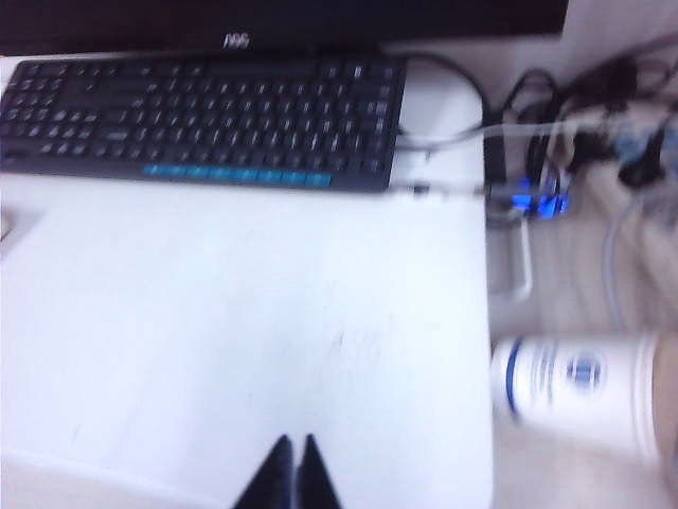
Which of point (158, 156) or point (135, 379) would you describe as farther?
point (158, 156)

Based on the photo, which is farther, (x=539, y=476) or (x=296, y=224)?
(x=296, y=224)

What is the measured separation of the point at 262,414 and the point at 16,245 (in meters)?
0.309

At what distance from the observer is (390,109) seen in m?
0.429

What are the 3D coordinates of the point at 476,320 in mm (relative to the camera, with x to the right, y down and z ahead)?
(88, 45, 323)

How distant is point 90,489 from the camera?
314mm

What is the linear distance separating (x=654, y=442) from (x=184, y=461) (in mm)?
261

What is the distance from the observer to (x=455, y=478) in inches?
10.41

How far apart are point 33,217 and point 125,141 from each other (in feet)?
0.377

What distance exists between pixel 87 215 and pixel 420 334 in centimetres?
34.0

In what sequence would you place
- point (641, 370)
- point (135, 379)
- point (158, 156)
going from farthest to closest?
point (158, 156) → point (135, 379) → point (641, 370)

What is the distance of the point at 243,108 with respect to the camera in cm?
46.9

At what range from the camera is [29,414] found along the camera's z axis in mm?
331

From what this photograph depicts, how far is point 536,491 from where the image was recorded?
0.990 ft

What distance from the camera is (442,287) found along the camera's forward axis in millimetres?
344

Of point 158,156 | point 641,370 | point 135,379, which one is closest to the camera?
point 641,370

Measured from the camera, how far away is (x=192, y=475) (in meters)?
0.286

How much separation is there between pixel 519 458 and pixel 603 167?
26.3 centimetres

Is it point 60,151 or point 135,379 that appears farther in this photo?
point 60,151

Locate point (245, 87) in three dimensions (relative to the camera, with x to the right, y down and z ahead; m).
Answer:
(-0.099, -0.164, 0.479)

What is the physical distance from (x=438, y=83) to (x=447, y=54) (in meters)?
0.030

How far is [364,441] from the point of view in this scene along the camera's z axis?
0.283 metres

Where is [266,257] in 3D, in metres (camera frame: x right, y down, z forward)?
(-0.064, 0.003, 0.389)
